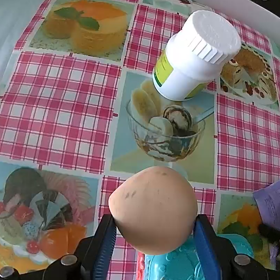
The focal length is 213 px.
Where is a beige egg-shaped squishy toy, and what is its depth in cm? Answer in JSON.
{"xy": [153, 204], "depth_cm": 10.3}
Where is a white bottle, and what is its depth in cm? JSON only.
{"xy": [195, 55], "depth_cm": 15.4}
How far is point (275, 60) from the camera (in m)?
0.30
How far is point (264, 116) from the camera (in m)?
0.27
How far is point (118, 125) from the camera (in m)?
0.21
